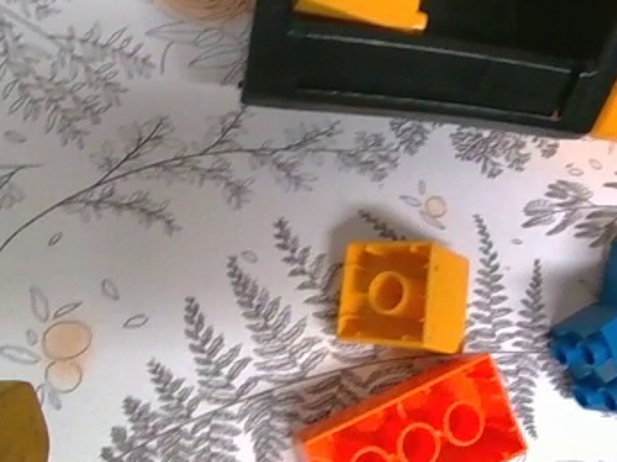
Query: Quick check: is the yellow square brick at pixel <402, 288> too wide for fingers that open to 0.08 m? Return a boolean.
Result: false
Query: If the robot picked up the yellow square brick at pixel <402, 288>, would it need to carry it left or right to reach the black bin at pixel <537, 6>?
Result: right
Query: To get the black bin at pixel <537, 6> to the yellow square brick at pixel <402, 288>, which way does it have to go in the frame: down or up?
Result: down
